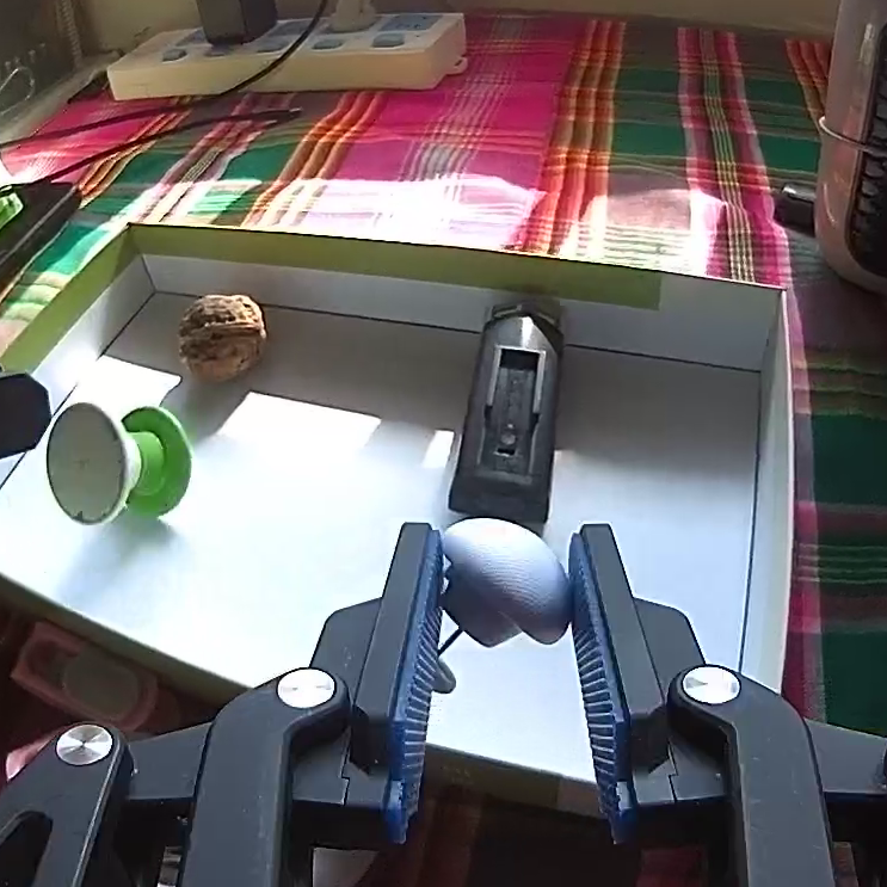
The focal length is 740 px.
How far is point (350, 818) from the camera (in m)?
0.07
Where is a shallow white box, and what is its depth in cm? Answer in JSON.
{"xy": [333, 447], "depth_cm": 21.8}
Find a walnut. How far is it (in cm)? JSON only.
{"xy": [220, 333], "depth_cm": 22.6}
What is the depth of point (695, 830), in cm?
6.5
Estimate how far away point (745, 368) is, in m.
0.23
